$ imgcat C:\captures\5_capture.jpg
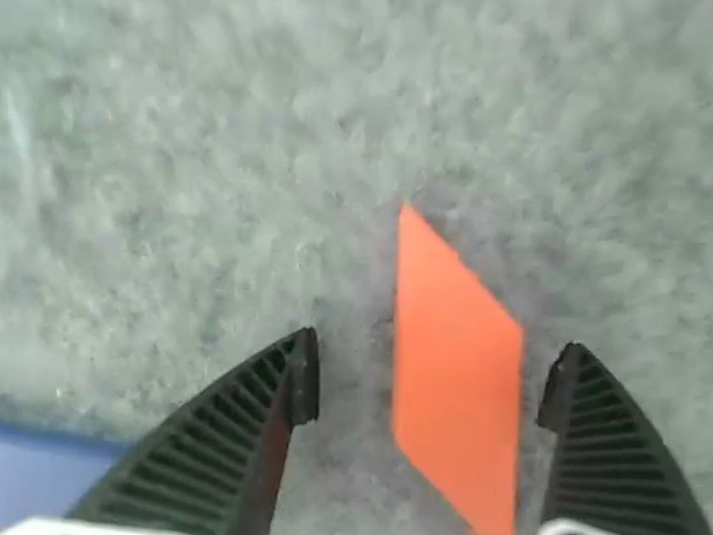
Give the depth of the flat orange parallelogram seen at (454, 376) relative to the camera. ~11.8 centimeters
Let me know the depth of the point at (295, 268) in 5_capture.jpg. ~12.3 centimeters
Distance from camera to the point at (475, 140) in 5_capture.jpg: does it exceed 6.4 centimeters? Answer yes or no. yes
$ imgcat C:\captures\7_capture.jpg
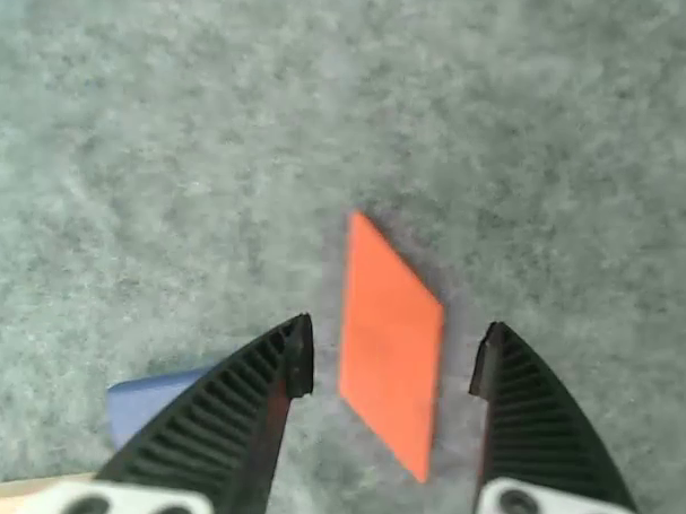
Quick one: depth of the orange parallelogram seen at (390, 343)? ~13.5 centimeters
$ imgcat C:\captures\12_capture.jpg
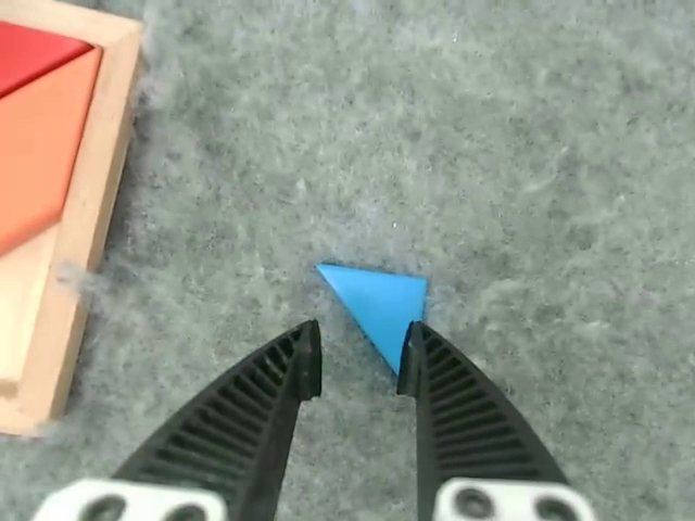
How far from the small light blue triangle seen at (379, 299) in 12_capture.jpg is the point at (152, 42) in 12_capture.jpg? ~10.6 centimeters
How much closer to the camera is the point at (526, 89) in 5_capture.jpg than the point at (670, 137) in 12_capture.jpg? 5.0 centimeters
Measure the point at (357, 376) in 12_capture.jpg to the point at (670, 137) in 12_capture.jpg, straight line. ~14.0 centimeters
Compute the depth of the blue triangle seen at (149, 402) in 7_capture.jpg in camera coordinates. ~14.1 centimeters
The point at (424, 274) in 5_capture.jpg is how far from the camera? ~11.9 centimeters
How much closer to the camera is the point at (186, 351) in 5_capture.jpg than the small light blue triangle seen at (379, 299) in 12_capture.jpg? 2.8 centimeters
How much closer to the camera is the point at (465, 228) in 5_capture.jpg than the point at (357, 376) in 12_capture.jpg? 2.8 centimeters
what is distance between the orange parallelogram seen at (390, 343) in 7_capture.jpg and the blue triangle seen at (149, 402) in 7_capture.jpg ~6.8 centimeters
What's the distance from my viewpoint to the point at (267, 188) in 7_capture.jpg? ~13.9 centimeters
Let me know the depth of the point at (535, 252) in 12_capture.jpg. ~16.5 centimeters
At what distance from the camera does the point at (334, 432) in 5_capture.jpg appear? ~12.5 centimeters
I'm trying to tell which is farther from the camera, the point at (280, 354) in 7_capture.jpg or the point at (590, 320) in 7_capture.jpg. the point at (590, 320) in 7_capture.jpg
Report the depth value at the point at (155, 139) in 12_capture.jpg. ~15.0 centimeters
